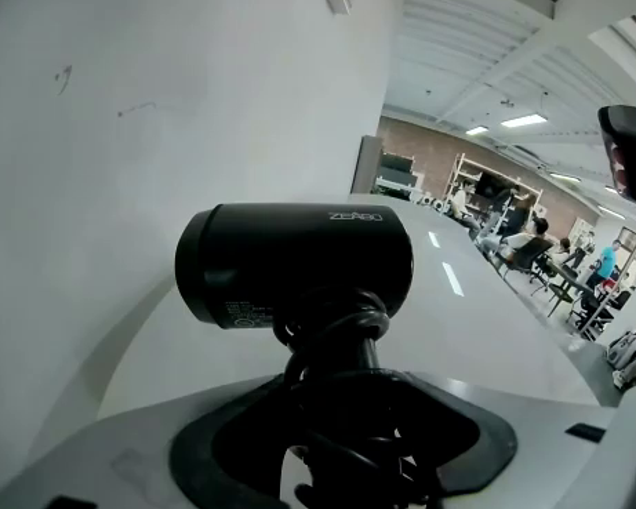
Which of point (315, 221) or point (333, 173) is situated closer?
point (315, 221)

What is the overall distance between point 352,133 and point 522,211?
3.761 metres

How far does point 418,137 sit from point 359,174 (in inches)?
178.40

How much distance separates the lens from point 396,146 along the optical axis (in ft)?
15.805

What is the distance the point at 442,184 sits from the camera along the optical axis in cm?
478.6

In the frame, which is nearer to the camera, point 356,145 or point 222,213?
point 222,213

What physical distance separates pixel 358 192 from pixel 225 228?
1.441 meters

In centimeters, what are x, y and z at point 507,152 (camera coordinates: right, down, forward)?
(461.2, -270.3, 378.7)

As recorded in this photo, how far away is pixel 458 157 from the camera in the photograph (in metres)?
4.393

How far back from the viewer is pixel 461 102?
2695mm

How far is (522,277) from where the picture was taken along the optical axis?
2.688m

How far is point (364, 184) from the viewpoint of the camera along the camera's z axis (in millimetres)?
1408

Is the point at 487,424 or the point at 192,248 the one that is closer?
the point at 487,424

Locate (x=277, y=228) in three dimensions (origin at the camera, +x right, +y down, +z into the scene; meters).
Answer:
(-0.021, -0.014, 0.110)

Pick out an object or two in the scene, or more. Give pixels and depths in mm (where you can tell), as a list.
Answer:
- black hair dryer (297, 266): 105 mm
- table (487, 323)
- white wall (144, 87)

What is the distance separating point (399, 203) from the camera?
0.867m

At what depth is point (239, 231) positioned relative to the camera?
10.9 centimetres

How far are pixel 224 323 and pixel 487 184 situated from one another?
617.4 centimetres
